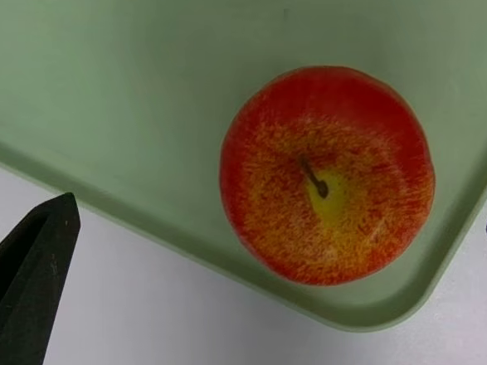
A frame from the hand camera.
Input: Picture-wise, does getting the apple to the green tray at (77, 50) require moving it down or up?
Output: up
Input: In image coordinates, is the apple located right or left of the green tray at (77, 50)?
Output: right
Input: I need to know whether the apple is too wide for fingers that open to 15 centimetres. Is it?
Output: no
